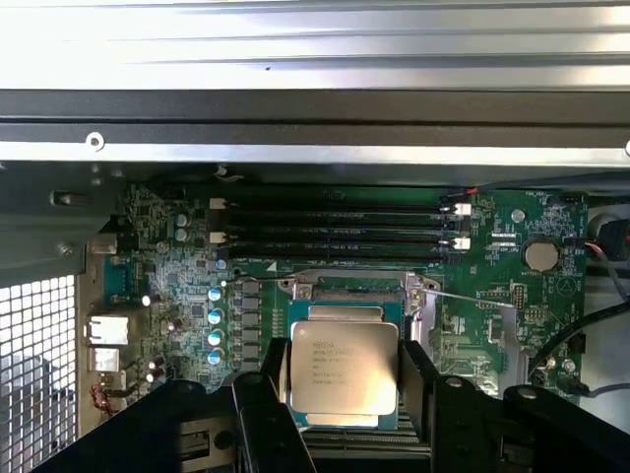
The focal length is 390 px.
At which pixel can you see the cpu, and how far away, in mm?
(342, 367), 138 mm

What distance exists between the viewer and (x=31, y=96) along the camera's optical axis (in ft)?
0.334

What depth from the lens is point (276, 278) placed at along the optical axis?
252 millimetres

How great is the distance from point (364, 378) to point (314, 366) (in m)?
0.018

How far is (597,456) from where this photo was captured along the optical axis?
7.5 cm

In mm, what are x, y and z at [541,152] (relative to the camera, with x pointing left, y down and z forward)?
(-57, -22, 97)

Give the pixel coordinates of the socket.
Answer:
(346,292)

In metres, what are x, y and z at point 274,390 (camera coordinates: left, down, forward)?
(0.010, 0.038, 0.099)

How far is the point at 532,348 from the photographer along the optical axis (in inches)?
9.79

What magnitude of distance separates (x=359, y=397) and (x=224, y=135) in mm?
99

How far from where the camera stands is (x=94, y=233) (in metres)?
0.204

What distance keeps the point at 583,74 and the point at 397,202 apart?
155 mm

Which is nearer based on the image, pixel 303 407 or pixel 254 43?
pixel 303 407

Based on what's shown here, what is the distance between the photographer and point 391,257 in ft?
0.811

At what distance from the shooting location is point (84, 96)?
0.101 metres

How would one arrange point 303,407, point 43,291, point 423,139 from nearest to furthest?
point 423,139
point 303,407
point 43,291

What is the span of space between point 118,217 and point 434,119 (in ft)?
0.732

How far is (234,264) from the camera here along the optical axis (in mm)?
256

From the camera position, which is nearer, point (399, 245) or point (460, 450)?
point (460, 450)
